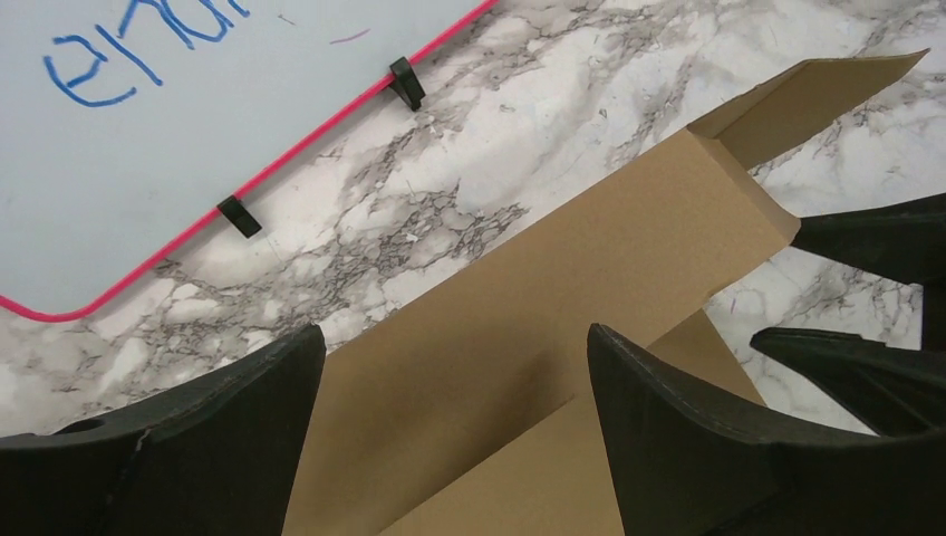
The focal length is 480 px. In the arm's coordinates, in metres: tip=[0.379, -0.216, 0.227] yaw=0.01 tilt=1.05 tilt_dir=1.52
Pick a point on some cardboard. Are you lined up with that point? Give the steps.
Cardboard: at (461, 373)
Where the gripper would land if it went straight down: (450, 338)
Offset right in the image ≈ 0.004 m
Offset up in the image ≈ -0.012 m
Image right, in the arm's axes = (cos(yaw), sin(yaw)) = (cos(0.01), sin(0.01)) = (1.000, 0.010)
Image up, in the arm's axes = (-sin(yaw), cos(yaw)) = (-0.010, 1.000)
Move = offset right × image right + offset up × image up = 0.004 × (1.000, 0.010) + (-0.012) × (-0.010, 1.000) = (0.004, -0.012) m
New position = tip + move = (0.379, -0.216) + (0.004, -0.012) = (0.383, -0.228) m
Distance to move = √(0.004² + (-0.012)²) = 0.013 m
Lined up (within 0.02 m)? 0.013 < 0.02, so yes
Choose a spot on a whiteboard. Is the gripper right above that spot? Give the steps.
Whiteboard: at (165, 94)
Where the gripper would land if it went straight down: (450, 338)
Offset right in the image ≈ -0.160 m
Offset up in the image ≈ 0.144 m
Image right, in the arm's axes = (cos(yaw), sin(yaw)) = (cos(0.01), sin(0.01)) = (1.000, 0.010)
Image up, in the arm's axes = (-sin(yaw), cos(yaw)) = (-0.010, 1.000)
Move = offset right × image right + offset up × image up = -0.160 × (1.000, 0.010) + 0.144 × (-0.010, 1.000) = (-0.161, 0.142) m
New position = tip + move = (0.379, -0.216) + (-0.161, 0.142) = (0.218, -0.074) m
Distance to move = √((-0.161)² + 0.142²) = 0.215 m
Lined up (within 0.02 m)? 0.215 ≥ 0.02, so no
